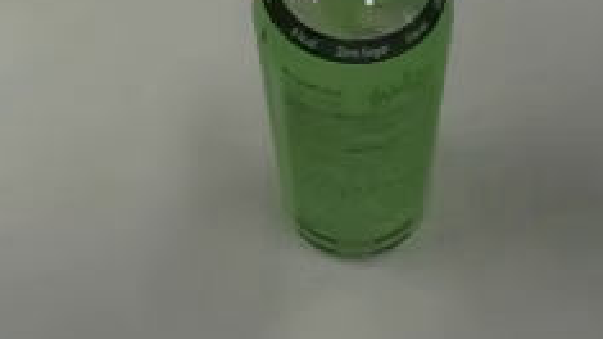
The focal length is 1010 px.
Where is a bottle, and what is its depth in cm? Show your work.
Position in the image: (355, 32)
Edges: (260, 50), (447, 50)
Span in pixels = 447 − 260 = 187 px
Physical span ≈ 5.8 cm
Distance from the camera = focal length × physical span / span in pixels = 1010 × 5.8 / 187 = 31.3 cm
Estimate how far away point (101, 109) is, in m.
0.471
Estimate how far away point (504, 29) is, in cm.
49.2
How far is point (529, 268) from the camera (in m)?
0.437
